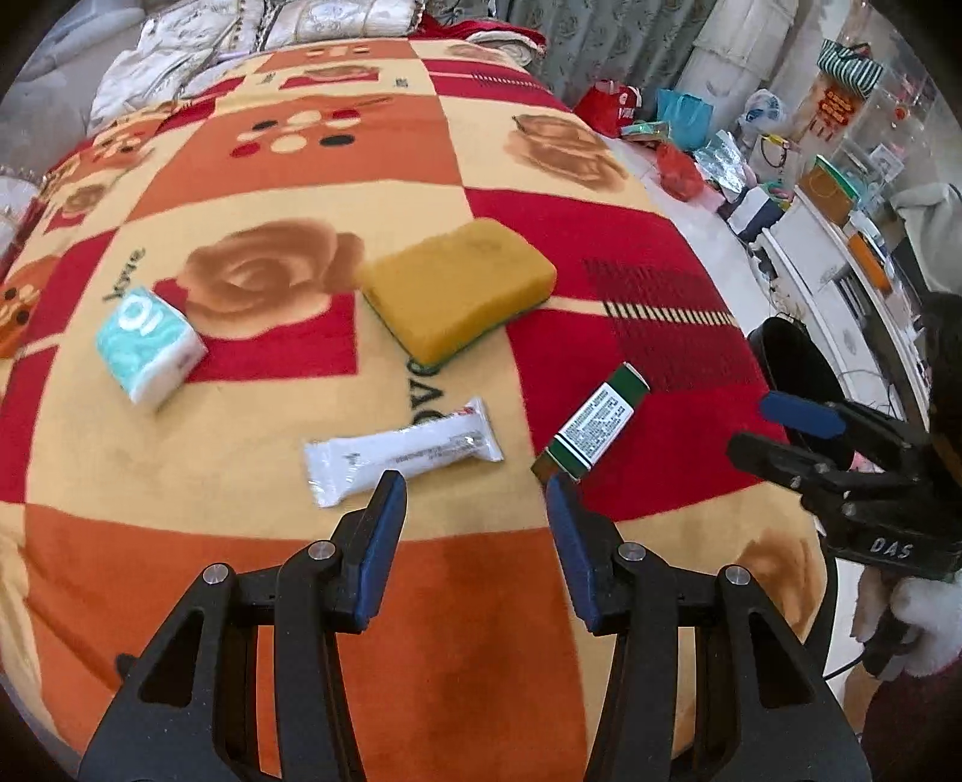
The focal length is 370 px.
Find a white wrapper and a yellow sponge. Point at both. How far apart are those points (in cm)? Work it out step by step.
White wrapper: at (403, 452), depth ~ 15.4 cm
Yellow sponge: at (460, 289), depth ~ 18.1 cm
Offset in the image plane ~ 8.0 cm
Depth offset = 18.1 - 15.4 = 2.7 cm
Distance = sqrt(offset in the image plane**2 + depth offset**2) = sqrt(8.0**2 + 2.7**2) = 8.4 cm
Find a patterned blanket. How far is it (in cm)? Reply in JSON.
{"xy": [241, 434], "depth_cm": 15.6}
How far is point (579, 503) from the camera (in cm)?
9.9
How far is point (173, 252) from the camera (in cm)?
19.7
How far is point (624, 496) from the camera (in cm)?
17.6
